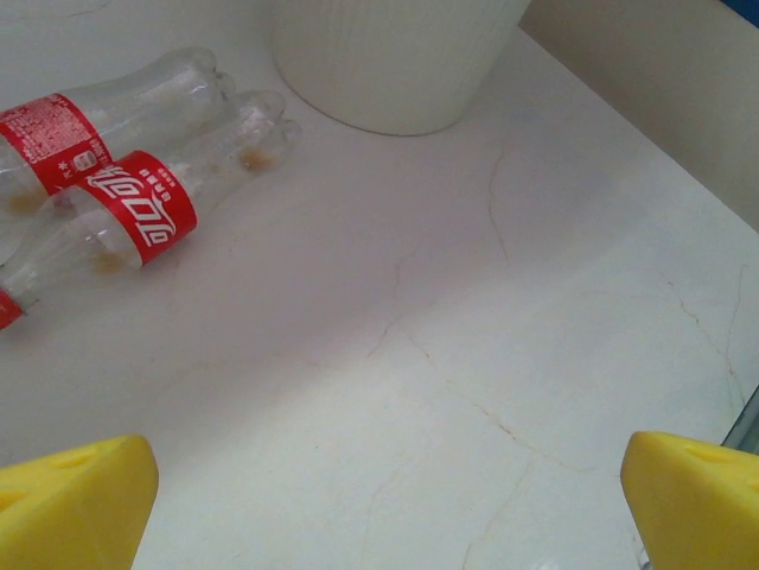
> Work out the vector from the gripper's fingertips to the bottle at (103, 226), giving x, y, z in centimetres along the camera axes x right, y up, z backward.
(-16.1, 6.8, -17.3)
